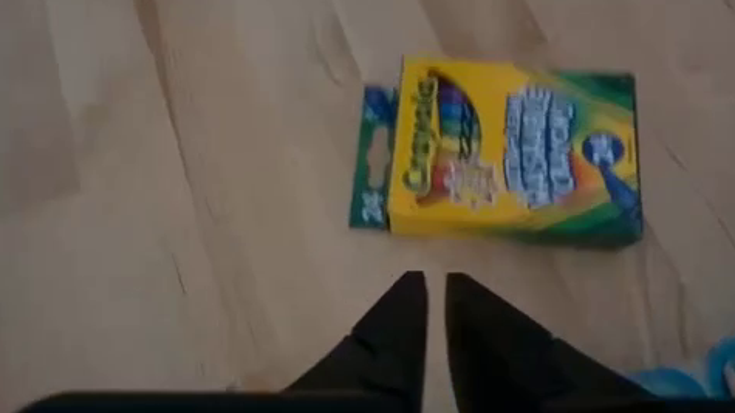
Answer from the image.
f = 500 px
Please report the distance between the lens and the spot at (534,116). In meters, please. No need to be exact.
0.20m, roughly.
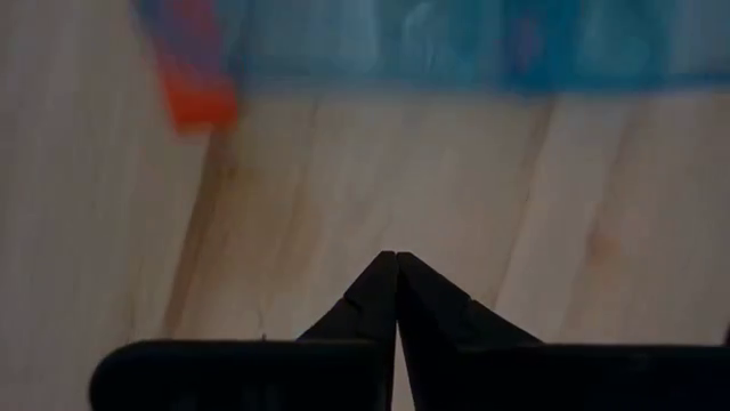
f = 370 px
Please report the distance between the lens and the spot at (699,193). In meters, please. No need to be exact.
0.22m, roughly.
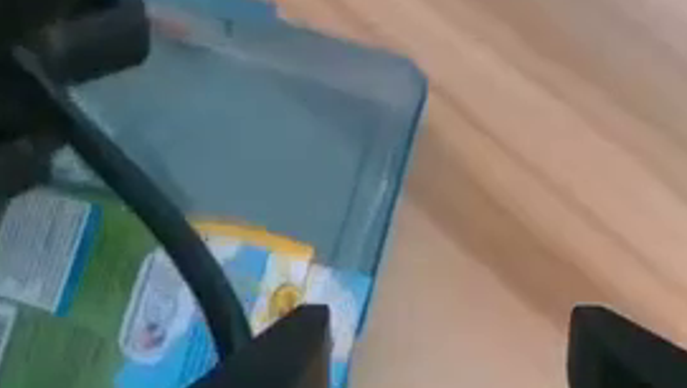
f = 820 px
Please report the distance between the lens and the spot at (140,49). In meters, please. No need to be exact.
0.25m, roughly.
